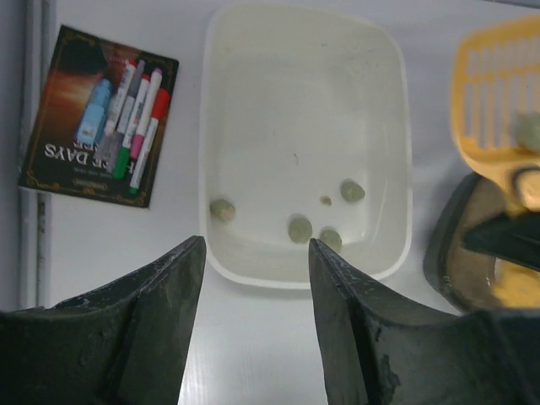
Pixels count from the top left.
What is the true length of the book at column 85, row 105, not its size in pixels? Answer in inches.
8.2
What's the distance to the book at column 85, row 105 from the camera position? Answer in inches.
16.1
